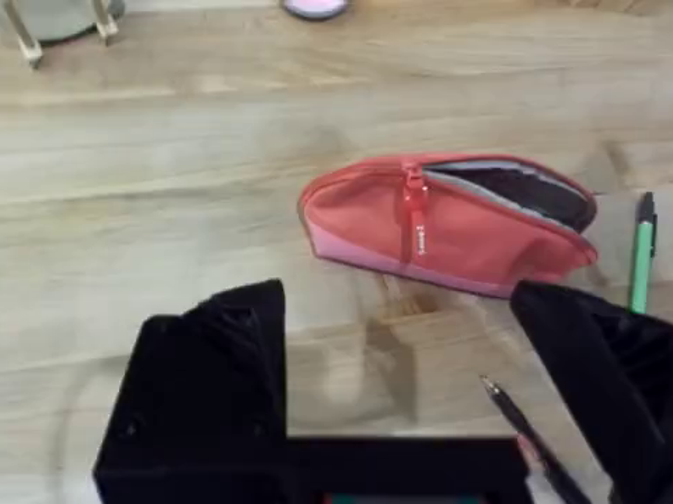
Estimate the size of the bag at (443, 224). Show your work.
Physical span ≈ 22.4 cm
Opposite edges: (303, 220), (583, 228)
Span in pixels = √((583 - 303)² + (228 - 220)²) = 280 px
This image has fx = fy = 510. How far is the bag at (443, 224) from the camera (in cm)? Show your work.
Distance from the camera = focal length · physical span / span in pixels = 510 · 22.4 / 280 = 40.8 cm
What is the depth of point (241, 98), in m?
0.474
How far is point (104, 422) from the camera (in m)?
0.392
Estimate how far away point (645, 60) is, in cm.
53.6
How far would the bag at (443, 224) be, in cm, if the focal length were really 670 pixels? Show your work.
Distance from the camera = focal length · physical span / span in pixels = 670 · 22.4 / 280 = 53.6 cm
